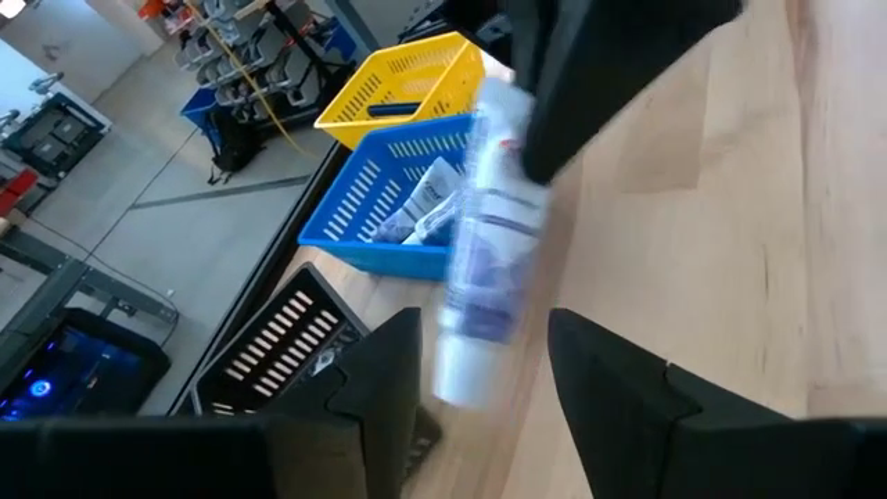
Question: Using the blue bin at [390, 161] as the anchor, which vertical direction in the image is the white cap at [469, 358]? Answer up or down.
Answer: down

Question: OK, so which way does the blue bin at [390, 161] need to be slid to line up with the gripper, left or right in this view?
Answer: right

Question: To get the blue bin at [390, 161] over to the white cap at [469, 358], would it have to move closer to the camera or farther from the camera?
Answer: closer

